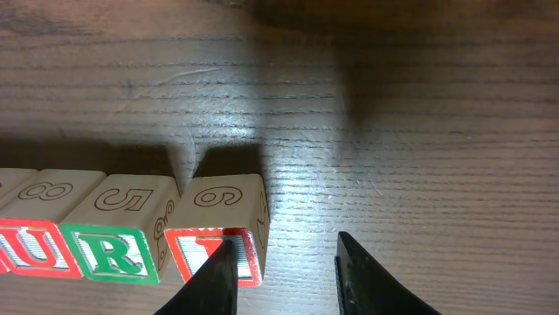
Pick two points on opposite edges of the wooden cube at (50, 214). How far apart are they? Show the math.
Actual size ≈ 4.2 cm
Opposite edges: (47, 275), (53, 170)
Size in the image = √((53 - 47)² + (275 - 170)²) = 105 px
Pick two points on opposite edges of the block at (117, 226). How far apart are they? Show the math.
Actual size ≈ 4.1 cm
Opposite edges: (113, 281), (122, 175)
Size in the image = √((122 - 113)² + (281 - 175)²) = 106 px
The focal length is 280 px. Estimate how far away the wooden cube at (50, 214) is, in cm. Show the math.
Distance from the camera = focal length × actual size / size in the image = 280 × 4.2 / 105 = 11.2 cm
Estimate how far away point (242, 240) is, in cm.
9.2
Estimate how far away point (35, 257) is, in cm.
10.6
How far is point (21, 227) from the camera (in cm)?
9.8
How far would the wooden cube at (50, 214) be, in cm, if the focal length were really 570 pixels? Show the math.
Distance from the camera = focal length × actual size / size in the image = 570 × 4.2 / 105 = 22.8 cm
